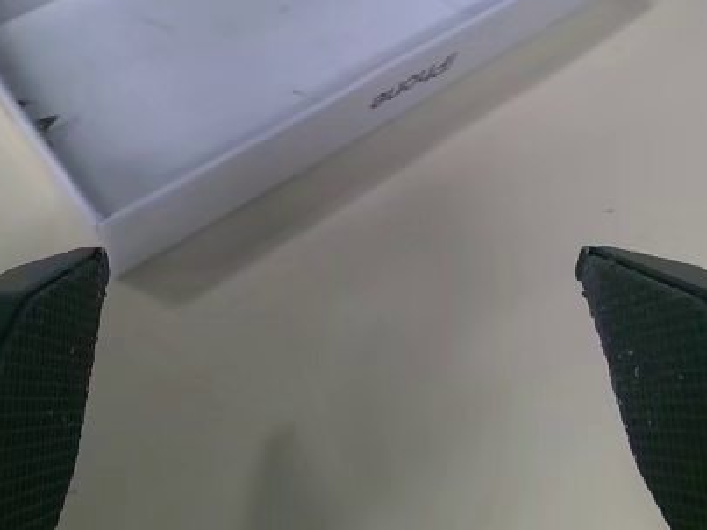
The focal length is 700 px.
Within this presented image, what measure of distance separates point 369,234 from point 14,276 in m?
0.13

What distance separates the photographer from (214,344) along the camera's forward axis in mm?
176

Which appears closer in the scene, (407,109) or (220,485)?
(220,485)

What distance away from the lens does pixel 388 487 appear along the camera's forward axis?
0.548 feet

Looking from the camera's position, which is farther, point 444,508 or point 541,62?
point 541,62

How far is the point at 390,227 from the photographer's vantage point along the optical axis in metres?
0.20

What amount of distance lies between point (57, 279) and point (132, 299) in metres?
0.10

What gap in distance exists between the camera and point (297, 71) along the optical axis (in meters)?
0.22

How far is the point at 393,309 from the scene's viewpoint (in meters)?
0.19

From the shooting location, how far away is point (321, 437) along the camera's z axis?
170 millimetres

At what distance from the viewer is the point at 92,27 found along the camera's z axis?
215mm

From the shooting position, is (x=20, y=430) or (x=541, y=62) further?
(x=541, y=62)

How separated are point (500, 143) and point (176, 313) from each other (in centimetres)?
11.5

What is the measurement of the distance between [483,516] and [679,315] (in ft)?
0.32

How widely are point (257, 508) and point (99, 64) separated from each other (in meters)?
0.14

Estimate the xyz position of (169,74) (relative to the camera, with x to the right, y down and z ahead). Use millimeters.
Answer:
(-59, -61, 213)

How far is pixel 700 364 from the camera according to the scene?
79 millimetres

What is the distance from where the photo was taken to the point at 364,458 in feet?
0.56

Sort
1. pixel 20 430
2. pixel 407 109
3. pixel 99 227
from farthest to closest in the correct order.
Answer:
pixel 407 109 > pixel 99 227 > pixel 20 430

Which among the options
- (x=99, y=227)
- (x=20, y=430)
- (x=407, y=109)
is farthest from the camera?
(x=407, y=109)

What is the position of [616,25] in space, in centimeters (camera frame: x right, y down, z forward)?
(9.6, -8.8, 25.7)

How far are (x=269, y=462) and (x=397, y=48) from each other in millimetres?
143

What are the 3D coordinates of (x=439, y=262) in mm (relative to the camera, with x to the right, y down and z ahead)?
(24, -1, 198)
